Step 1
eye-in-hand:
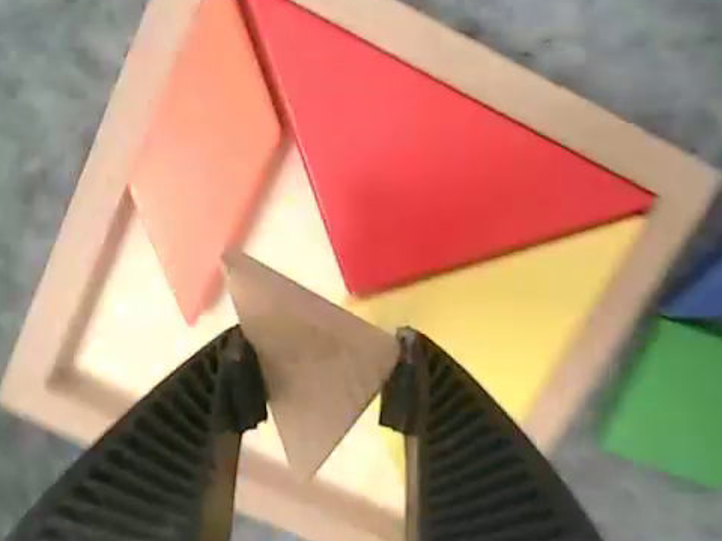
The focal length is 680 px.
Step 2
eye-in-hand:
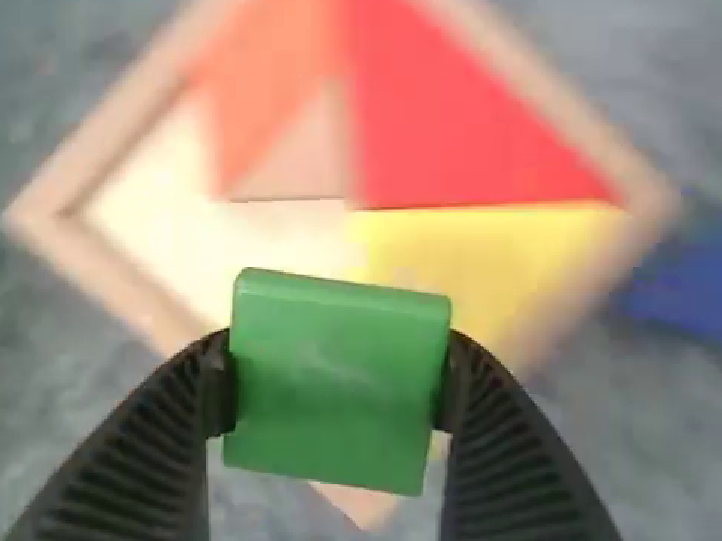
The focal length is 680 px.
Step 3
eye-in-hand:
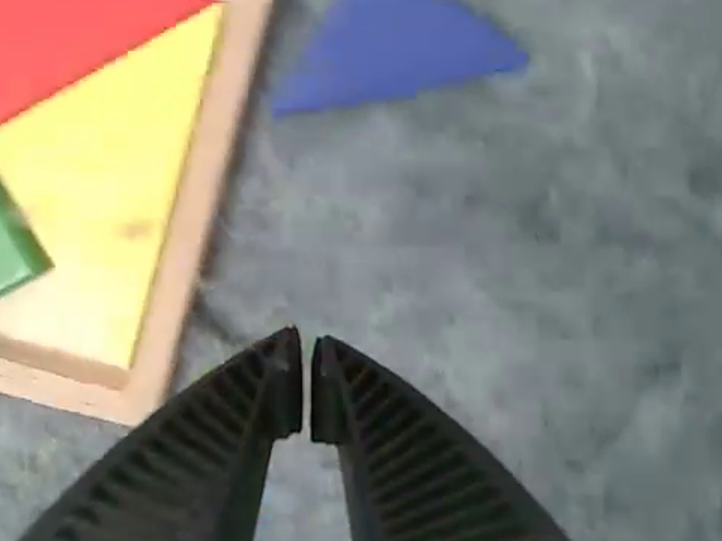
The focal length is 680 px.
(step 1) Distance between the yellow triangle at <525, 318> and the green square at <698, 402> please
Roughly 45 mm.

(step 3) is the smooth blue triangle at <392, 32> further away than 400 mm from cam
No

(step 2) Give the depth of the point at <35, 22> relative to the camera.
Somewhere near 167 mm.

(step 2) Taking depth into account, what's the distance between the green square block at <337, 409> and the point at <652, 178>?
Somewhere around 109 mm.

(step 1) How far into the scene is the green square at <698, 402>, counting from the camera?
I'd say 161 mm.

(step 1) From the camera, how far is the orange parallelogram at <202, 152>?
It's roughly 143 mm from the lens.

